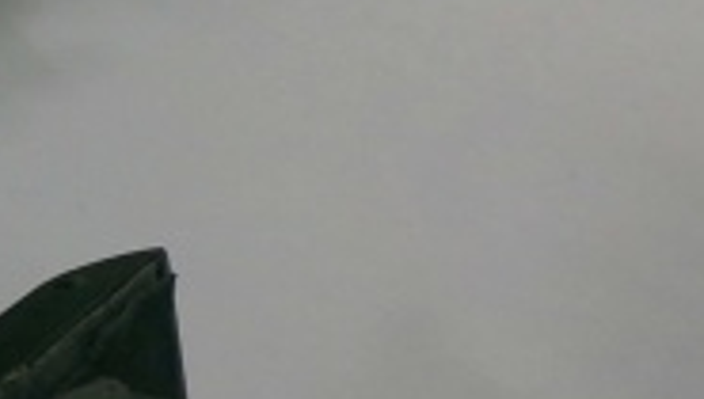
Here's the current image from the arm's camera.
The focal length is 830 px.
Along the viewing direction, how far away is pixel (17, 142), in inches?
10.5
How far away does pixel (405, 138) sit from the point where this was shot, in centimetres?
21.3
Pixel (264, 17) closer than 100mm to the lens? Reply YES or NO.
NO.
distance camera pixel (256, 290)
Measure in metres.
0.195
